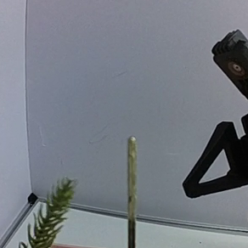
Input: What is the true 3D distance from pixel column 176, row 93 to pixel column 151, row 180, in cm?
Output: 24 cm
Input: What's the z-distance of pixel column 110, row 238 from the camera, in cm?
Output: 68 cm
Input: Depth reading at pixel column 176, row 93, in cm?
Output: 67 cm
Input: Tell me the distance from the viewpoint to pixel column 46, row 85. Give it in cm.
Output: 72 cm
